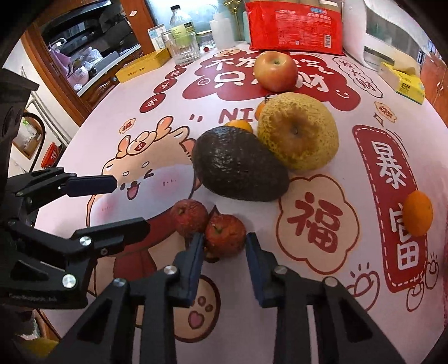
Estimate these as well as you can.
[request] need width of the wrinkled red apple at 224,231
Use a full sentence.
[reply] The real-world width of the wrinkled red apple at 224,231 is close to 2.8 cm.
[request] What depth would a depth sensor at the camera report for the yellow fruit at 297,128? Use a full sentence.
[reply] The distance from the camera to the yellow fruit at 297,128 is 10.8 cm.
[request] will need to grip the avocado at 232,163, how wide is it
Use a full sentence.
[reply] The physical width of the avocado at 232,163 comes out to 5.2 cm.
